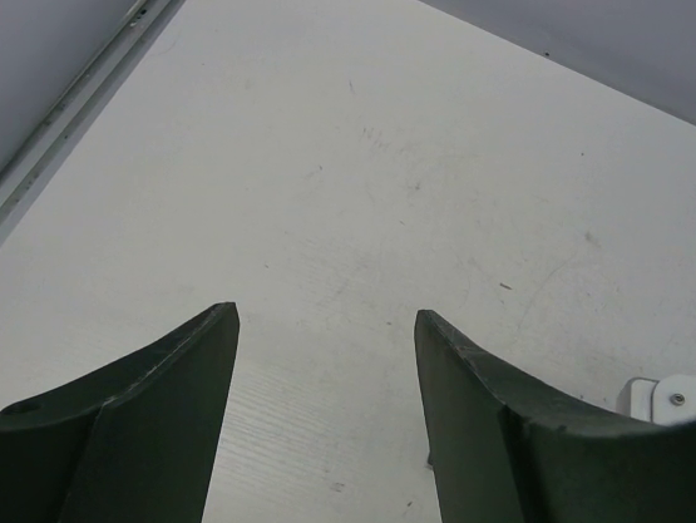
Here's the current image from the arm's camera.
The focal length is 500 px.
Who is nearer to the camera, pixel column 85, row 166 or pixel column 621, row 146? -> pixel column 85, row 166
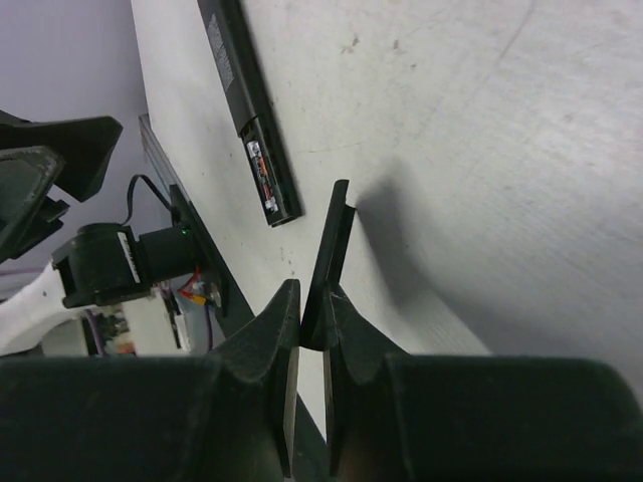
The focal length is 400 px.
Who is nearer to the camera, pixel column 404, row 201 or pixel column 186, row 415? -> pixel column 186, row 415
